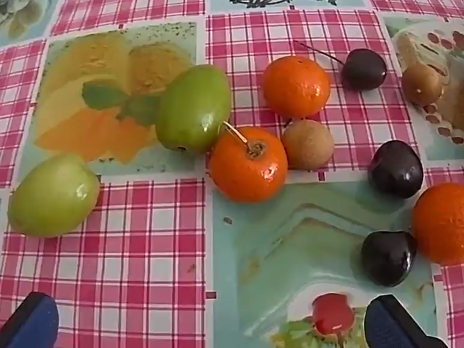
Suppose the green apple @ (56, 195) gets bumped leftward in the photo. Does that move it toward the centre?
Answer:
No
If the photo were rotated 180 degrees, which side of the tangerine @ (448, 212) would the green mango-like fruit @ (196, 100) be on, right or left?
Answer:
Right
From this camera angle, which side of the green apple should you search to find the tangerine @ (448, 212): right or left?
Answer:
Right
